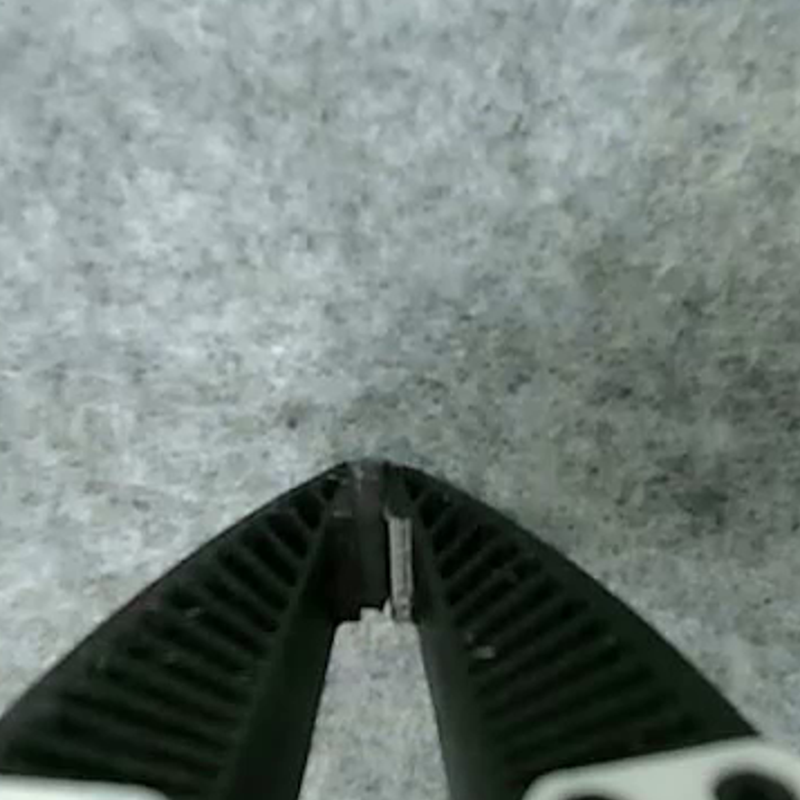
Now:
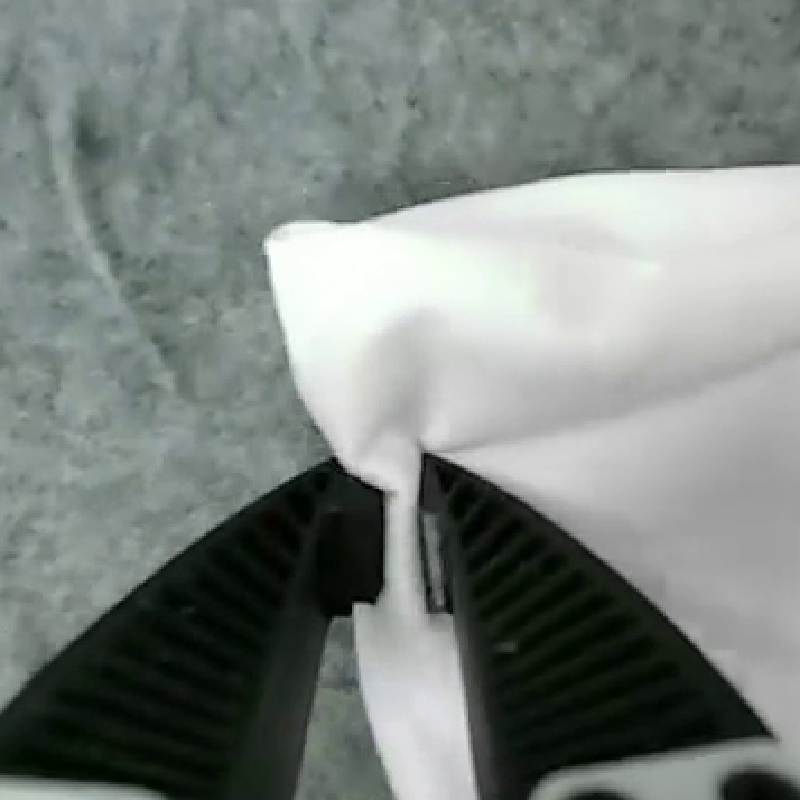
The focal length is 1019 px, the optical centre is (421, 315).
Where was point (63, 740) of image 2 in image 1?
on the gripper
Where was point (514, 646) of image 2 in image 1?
on the gripper
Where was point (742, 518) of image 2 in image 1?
out of view
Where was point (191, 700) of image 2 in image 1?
on the gripper
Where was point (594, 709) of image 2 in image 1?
on the gripper
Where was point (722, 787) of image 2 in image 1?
on the gripper
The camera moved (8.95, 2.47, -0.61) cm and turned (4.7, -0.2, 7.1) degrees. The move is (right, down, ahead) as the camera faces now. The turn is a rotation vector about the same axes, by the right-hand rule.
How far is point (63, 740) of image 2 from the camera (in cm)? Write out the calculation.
Match in image 1: it moves with the camera, so can't triangulate
Estimated depth ≈ 8.4 cm
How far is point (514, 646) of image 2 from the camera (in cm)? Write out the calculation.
Match in image 1: it moves with the camera, so can't triangulate
Estimated depth ≈ 9.4 cm
